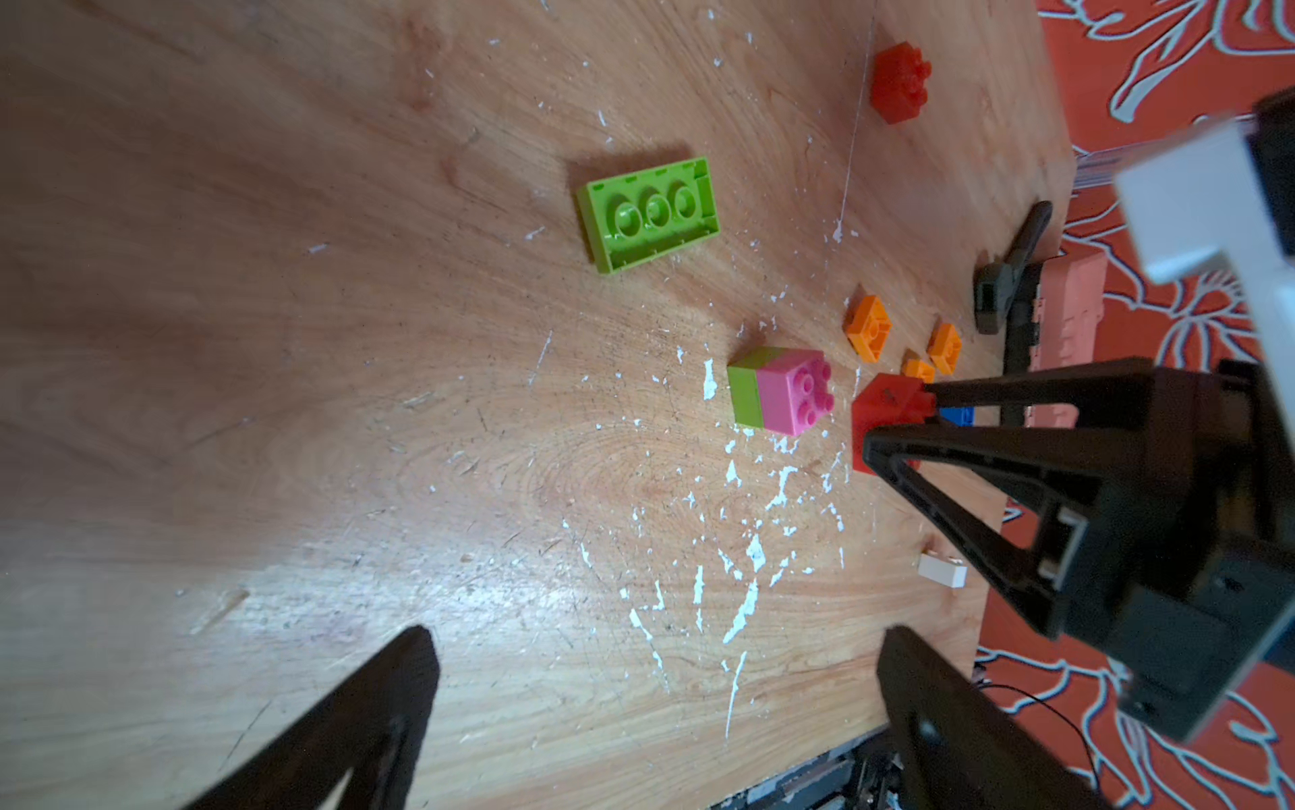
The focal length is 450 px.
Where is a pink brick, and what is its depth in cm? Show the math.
Pixel: (798, 400)
Endpoints: (760, 396), (827, 388)
Apparent size = √((827 - 760)² + (396 - 388)²) = 67 px
Real size ≈ 3.5 cm
Depth = focal length · real size / apparent size = 450 · 3.5 / 67 = 23.5 cm
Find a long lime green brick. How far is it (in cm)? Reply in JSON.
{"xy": [645, 212], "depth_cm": 18.5}
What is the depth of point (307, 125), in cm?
12.5
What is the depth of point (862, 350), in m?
0.311
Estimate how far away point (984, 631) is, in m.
0.680
